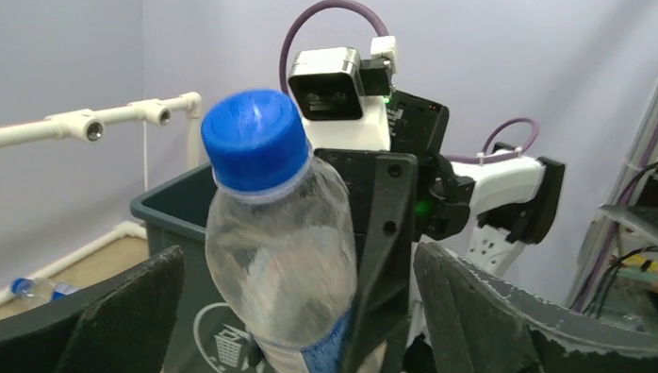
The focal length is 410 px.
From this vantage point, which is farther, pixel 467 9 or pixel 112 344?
pixel 467 9

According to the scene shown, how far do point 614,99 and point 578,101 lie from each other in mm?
54

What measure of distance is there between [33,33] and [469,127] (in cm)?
80.2

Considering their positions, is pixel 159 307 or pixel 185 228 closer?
pixel 159 307

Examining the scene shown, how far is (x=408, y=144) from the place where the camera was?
1.053ft

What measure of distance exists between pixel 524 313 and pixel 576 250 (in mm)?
838

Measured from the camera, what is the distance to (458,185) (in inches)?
14.39

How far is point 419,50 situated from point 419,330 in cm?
49.3

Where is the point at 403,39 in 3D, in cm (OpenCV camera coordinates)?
(13.9, -27.7, 76.1)

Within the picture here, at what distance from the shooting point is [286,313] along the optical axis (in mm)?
162

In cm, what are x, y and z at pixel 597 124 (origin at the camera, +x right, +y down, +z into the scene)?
(46.9, -10.9, 70.6)

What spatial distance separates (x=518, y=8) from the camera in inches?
27.02

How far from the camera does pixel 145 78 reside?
973 millimetres

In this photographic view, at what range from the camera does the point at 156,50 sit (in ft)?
3.07

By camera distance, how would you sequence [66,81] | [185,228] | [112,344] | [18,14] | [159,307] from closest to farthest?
1. [112,344]
2. [159,307]
3. [185,228]
4. [18,14]
5. [66,81]

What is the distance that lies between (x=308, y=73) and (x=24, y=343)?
19.9 cm

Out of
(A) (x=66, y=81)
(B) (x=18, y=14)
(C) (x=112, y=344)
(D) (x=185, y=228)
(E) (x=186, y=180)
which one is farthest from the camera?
(A) (x=66, y=81)

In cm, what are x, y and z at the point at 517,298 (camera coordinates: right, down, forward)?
(4.3, 2.6, 9.4)

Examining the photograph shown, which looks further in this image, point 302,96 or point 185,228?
point 185,228

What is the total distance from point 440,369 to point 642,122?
75.8 cm

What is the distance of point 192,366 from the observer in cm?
54.7

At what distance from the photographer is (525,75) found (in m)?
0.72

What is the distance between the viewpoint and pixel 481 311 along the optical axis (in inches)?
3.70
